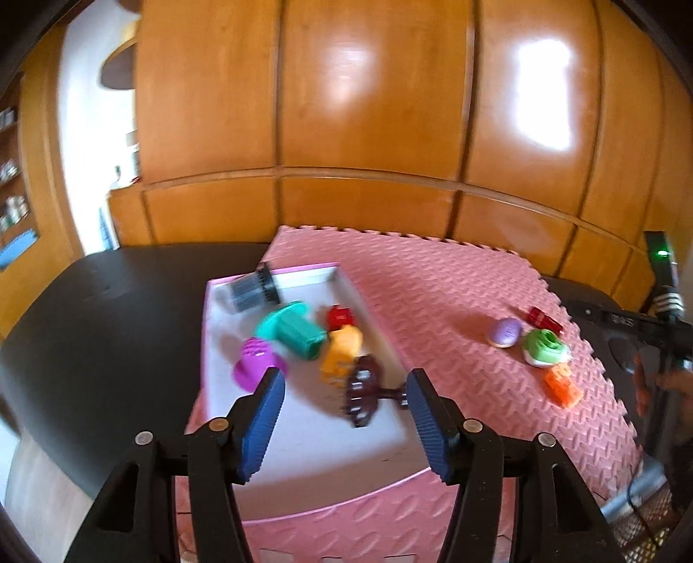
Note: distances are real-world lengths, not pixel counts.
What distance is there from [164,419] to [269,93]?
55.6cm

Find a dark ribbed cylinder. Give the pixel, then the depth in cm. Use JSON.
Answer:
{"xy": [254, 288], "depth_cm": 30.4}

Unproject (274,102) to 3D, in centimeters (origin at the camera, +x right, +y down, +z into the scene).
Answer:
(-13.5, -38.4, 39.5)

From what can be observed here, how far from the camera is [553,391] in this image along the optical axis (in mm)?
251

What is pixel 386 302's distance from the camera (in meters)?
0.371

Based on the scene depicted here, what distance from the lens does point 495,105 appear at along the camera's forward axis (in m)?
0.362

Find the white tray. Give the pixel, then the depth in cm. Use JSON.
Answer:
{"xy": [303, 451], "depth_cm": 19.7}

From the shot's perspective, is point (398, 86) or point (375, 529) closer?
point (375, 529)

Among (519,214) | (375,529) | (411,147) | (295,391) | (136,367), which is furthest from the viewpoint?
(519,214)

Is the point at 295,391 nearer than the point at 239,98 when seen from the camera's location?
Yes

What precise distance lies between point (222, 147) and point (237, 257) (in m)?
0.244

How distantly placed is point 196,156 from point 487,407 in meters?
0.680

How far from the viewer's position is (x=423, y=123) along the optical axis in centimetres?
41.3

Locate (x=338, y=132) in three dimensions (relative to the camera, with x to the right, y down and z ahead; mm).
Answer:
(-13, -325, 436)

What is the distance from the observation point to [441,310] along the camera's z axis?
36.7 centimetres

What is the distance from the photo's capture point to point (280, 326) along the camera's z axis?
0.273m

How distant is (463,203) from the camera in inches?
20.11

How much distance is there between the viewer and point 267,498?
159 millimetres

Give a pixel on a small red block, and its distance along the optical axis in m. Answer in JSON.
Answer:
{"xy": [340, 316], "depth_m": 0.309}

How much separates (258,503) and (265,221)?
53.4 cm
